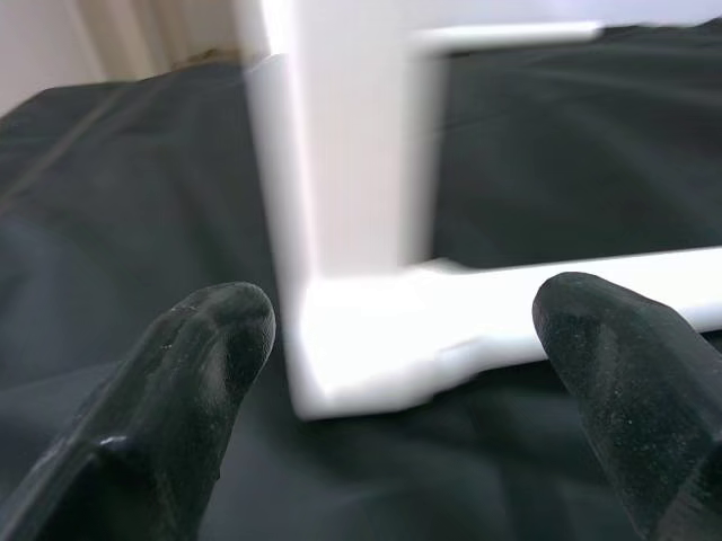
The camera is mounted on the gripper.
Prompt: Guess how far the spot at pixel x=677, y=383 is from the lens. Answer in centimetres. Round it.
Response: 6 cm or so.

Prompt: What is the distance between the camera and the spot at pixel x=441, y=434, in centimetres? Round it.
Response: Depth: 15 cm.

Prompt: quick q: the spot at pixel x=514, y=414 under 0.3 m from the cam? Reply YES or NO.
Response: YES.

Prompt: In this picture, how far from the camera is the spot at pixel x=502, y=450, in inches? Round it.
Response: Its depth is about 6 in.

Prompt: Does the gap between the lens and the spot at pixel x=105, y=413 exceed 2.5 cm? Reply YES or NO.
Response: YES.

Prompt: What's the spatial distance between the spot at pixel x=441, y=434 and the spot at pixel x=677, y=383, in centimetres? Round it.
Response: They're about 10 cm apart.

